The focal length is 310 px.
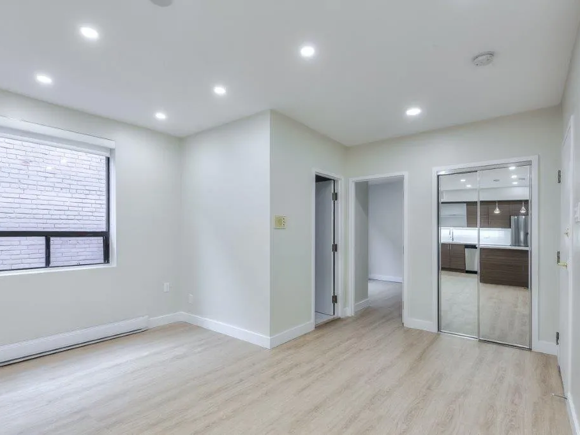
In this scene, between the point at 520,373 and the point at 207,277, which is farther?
the point at 207,277

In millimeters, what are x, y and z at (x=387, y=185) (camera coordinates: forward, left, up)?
(8242, -2551, 826)

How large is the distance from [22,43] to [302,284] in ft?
11.5

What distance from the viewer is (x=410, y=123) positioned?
398cm

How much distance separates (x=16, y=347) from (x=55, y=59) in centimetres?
277

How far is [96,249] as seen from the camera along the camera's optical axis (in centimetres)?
388

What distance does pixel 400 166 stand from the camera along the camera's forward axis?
14.7 ft

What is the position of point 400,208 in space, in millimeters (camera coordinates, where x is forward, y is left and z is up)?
(8091, -2830, 221)

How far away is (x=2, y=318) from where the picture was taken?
120 inches

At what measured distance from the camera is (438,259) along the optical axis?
4.14 meters

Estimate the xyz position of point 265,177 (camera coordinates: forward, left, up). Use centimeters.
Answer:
(361, 29, 46)

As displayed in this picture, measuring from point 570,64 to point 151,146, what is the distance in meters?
4.55

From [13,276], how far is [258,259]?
2486mm

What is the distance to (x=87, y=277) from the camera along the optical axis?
3657mm

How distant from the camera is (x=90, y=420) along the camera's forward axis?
2205 millimetres

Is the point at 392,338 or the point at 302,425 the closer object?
the point at 302,425

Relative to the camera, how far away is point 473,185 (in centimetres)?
396

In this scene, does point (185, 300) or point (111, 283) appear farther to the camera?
point (185, 300)

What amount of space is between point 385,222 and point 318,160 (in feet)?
15.2

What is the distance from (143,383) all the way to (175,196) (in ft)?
8.53

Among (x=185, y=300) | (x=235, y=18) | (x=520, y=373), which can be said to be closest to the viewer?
(x=235, y=18)

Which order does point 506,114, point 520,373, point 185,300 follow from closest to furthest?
point 520,373 → point 506,114 → point 185,300

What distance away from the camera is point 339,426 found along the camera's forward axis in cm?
216
